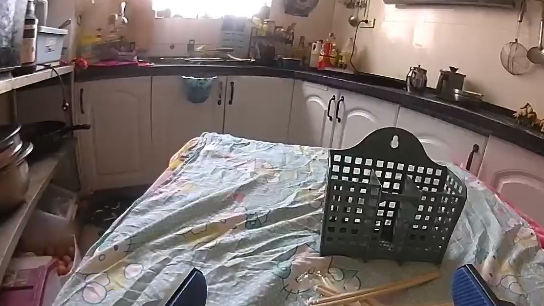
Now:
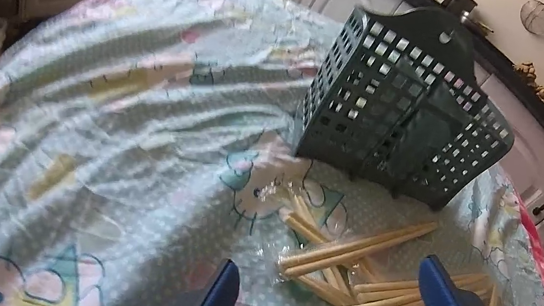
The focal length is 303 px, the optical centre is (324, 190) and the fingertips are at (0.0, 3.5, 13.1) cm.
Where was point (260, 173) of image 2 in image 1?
[297, 268]
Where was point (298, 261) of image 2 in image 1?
[315, 302]
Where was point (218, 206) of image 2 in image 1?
[273, 286]
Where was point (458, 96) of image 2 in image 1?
[424, 178]
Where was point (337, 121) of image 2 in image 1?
[338, 227]
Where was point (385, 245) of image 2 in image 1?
[386, 290]
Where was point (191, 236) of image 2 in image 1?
[260, 301]
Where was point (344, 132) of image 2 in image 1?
[346, 232]
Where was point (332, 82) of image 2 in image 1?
[326, 204]
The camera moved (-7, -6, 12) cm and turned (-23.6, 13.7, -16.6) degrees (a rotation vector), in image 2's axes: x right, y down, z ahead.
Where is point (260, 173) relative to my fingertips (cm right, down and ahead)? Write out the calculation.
Match in image 1: (297, 268)
Lens distortion: small
With the camera's turn undone = (297, 268) rotated by (23.6, -13.7, 16.6) degrees = (218, 121)
Shift in y = 121 - 173 = -52 px
Pixels from centre = 121 - 190 = -69 px
Depth = (focal length * move down - pixels from centre * move ahead) / shift = (303 * (-6) - (-69) * 12) / (-52) = (-1818 - (-828)) / (-52) = -990 / (-52) = 19.0 cm
Right of the camera = (x - centre x) * depth / focal length = (260 - 324) * 19.0 / 303 = -4.0 cm
Down from the camera = (y - centre y) * depth / focal length = (173 - 190) * 19.0 / 303 = -1.1 cm
From the fingertips = (right, down, depth) - fingertips = (-4.0, -1.1, 19.0) - (0.0, 3.5, 13.1) = (-4.0, -4.6, 5.9) cm
Would the fingertips close on that exact spot? no
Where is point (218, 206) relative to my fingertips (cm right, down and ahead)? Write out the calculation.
Match in image 1: (273, 286)
Lens distortion: too large to triangulate
Estimated depth ~ 16.4 cm
Right of the camera ~ -6.0 cm
Down from the camera ~ 0.9 cm
From the fingertips = (right, down, depth) - fingertips = (-6.0, 0.9, 16.4) - (0.0, 3.5, 13.1) = (-6.0, -2.6, 3.3) cm
Would the fingertips close on that exact spot? no
